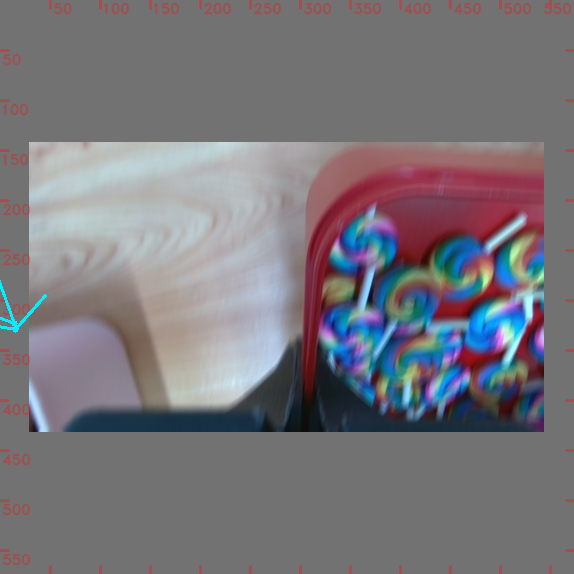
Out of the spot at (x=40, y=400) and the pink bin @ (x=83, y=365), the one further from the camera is the pink bin @ (x=83, y=365).
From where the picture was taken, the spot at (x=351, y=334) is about 13.6 centimeters away.
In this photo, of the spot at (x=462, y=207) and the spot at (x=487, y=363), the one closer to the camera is the spot at (x=462, y=207).
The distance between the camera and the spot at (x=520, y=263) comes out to 13.1 centimeters.
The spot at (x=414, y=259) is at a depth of 13.5 centimeters.
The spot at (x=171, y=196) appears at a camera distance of 21.7 centimeters.
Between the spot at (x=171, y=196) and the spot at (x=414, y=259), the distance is 15.6 centimeters.
